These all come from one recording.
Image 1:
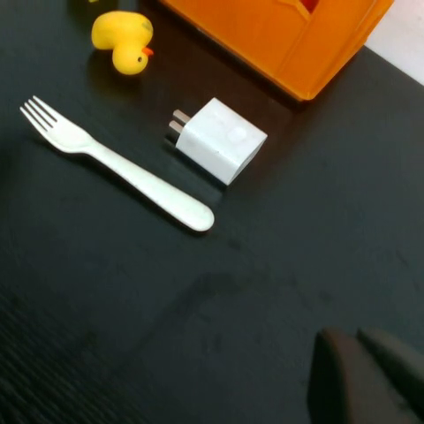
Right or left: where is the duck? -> Left
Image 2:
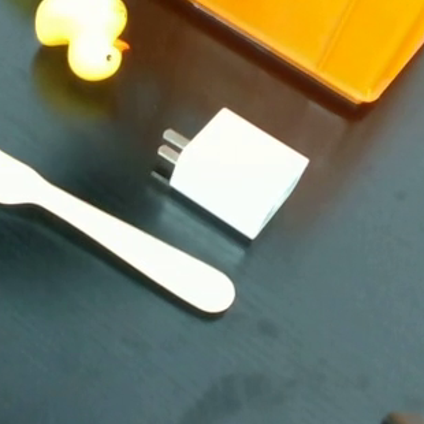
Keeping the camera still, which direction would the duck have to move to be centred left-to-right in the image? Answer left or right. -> Right
